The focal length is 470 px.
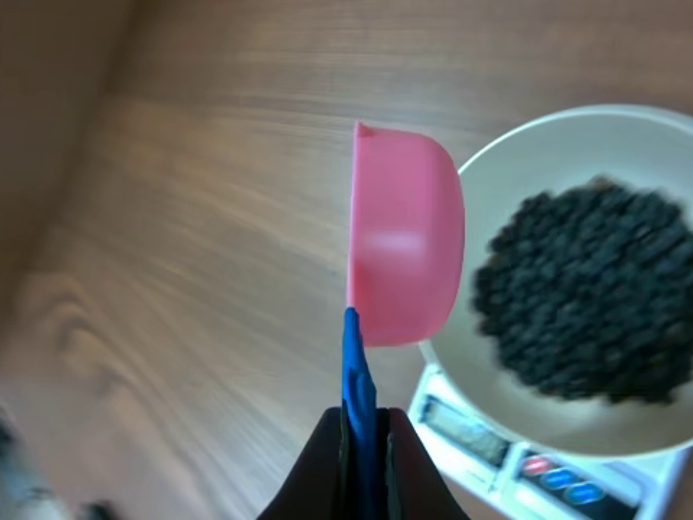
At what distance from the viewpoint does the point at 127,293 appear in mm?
597

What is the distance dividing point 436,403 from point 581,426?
112 mm

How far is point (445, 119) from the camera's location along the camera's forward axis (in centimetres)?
39.4

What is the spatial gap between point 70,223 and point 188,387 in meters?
0.386

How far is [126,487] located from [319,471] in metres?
0.559

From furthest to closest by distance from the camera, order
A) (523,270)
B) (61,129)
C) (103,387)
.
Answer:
(61,129), (103,387), (523,270)

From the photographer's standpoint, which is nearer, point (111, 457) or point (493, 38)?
point (493, 38)

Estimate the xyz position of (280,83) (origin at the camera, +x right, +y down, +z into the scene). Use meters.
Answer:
(-0.072, -0.196, 0.522)

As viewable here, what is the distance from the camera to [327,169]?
0.456 metres

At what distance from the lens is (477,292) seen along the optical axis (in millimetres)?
290

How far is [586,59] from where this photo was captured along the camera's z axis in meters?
0.337

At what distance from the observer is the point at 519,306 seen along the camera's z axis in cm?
27.1

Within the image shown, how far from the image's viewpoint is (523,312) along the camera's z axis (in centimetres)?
26.9

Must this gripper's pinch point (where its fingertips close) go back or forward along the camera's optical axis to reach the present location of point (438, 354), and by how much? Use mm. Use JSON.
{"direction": "forward", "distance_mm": 154}

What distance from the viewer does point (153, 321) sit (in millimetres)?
556

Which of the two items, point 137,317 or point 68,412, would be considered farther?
point 68,412

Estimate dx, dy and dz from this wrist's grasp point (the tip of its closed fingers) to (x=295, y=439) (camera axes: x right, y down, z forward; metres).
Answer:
(-0.048, 0.122, 0.314)

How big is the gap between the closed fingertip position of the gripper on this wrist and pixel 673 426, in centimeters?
18.0

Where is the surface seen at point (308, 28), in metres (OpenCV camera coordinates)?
(-0.042, -0.256, 0.517)

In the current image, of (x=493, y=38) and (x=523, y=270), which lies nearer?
(x=523, y=270)

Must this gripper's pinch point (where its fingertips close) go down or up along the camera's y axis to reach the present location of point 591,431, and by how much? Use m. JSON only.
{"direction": "down", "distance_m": 0.048}

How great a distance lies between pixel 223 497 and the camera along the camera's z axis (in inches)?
17.34

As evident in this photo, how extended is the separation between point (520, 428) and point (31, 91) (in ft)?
2.586

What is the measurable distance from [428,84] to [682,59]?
19.0cm

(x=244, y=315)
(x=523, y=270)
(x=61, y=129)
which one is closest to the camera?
(x=523, y=270)

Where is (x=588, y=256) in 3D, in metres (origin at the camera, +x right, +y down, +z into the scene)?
(0.134, -0.002, 0.252)

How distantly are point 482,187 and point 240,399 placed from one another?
314 mm
